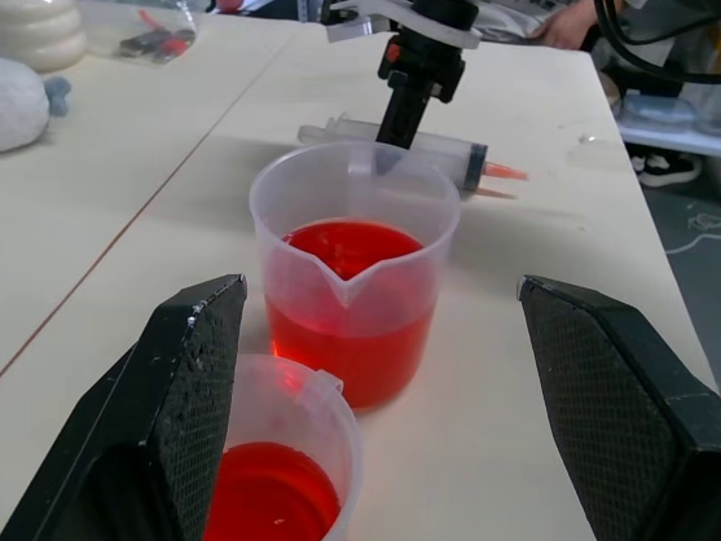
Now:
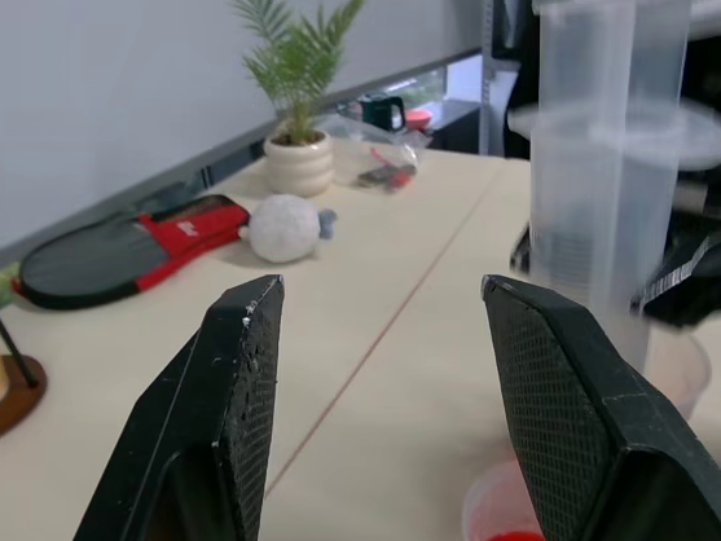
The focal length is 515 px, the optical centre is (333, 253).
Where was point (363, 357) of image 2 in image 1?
[93, 257]
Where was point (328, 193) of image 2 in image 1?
[80, 65]
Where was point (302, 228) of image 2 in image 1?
[17, 102]
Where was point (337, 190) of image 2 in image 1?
[93, 62]
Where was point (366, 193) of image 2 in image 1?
[131, 64]
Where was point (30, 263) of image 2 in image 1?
out of view
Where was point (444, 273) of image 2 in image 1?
[213, 149]
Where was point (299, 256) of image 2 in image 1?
[26, 142]
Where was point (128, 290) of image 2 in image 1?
out of view
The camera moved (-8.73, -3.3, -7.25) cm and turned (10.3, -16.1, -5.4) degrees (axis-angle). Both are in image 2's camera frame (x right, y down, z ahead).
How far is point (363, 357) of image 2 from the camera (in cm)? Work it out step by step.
Match in image 1: (93, 257)
Lens distortion: small
With the camera's turn undone = (93, 257) rotated by (-10.3, 16.1, 5.4) degrees = (247, 332)
Disparity in x = 247 - 363 = -116 px
Pixels from centre = 247 - 333 = -86 px
Depth = (focal length × move right - pixels from centre × move ahead) / disparity = (515 × (-8.73) - (-86) × (-7.25)) / (-116) = (-4495.95 - 623.5) / (-116) = -5119.45 / (-116) = 44.1 cm
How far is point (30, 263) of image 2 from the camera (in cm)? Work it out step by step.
Match in image 1: out of view, so can't triangulate
Depth ≈ 58.4 cm
